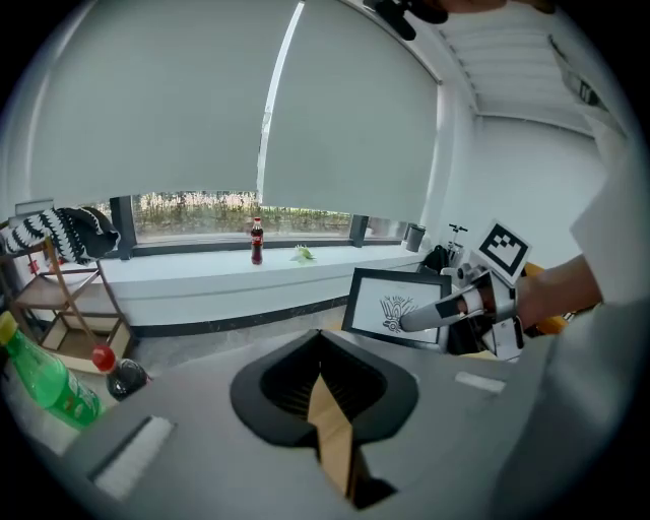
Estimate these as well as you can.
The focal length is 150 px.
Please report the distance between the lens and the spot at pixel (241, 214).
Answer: 900 mm.
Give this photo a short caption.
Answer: Gripper view of a bright room
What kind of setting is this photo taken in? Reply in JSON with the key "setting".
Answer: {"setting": "indoor room with windows"}
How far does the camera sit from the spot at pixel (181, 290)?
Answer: 564 mm.
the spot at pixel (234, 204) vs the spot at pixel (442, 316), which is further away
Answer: The spot at pixel (234, 204).
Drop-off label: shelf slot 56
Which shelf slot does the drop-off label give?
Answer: The label gives shelf slot 56.
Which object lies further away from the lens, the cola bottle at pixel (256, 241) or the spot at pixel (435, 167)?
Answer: The spot at pixel (435, 167).
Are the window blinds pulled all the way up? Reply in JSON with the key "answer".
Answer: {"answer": "no"}
